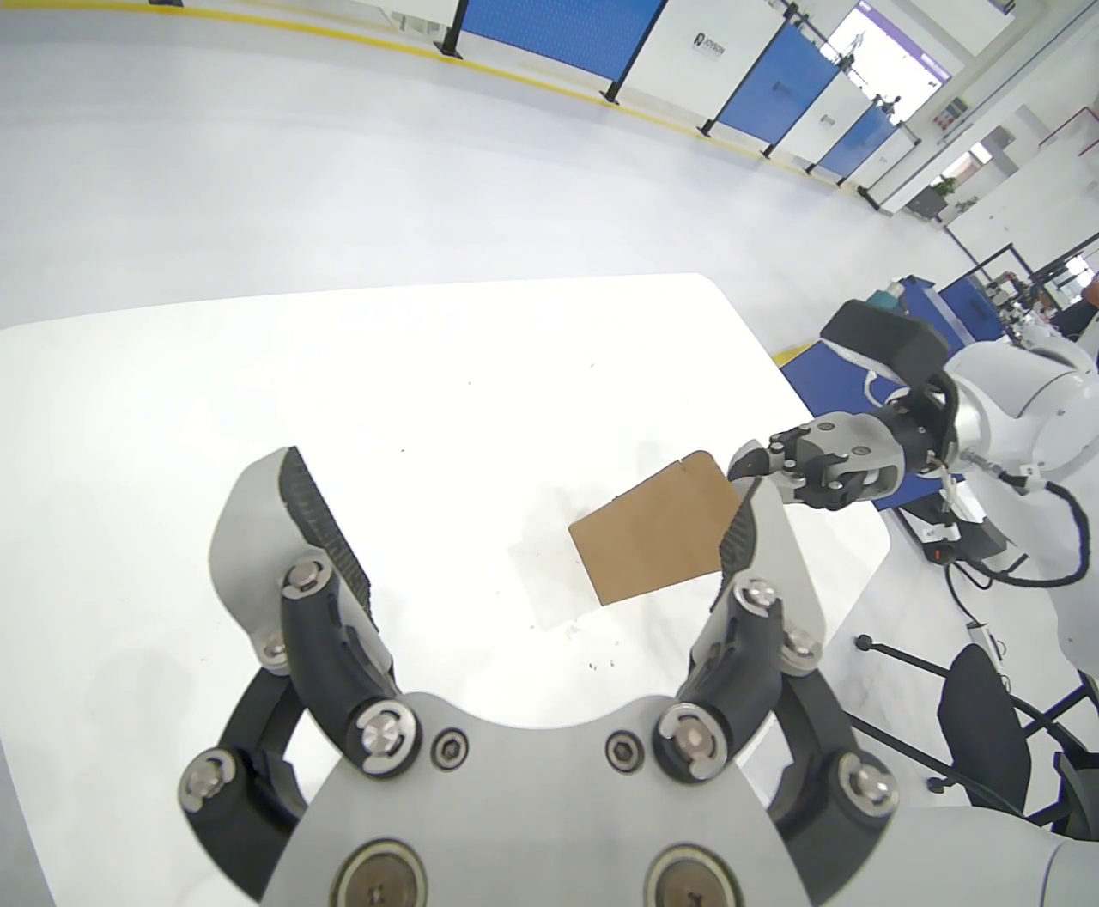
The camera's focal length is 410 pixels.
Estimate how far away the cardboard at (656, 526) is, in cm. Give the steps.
Actual size ~ 8.0 cm
Opposite edges: (635, 486), (684, 580)
Size in pixels = sqrt((684 - 635)**2 + (580 - 486)**2) = 106 px
Depth = focal length * actual size / size in pixels = 410 * 8.0 / 106 = 30.9 cm
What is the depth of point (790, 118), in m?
4.077
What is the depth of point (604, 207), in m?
2.282
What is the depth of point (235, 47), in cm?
155.3
